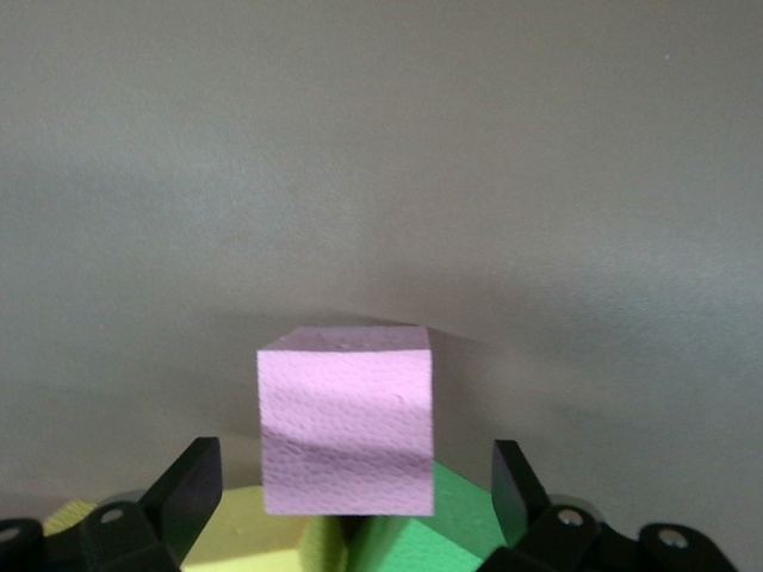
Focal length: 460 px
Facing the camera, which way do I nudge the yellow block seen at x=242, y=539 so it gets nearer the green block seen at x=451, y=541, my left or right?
left
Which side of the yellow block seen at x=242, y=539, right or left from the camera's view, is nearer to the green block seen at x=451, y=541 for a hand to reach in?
right
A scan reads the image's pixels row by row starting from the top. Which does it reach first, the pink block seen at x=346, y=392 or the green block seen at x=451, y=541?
the pink block
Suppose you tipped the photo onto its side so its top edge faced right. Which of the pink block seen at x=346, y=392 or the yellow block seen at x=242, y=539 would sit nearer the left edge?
the yellow block
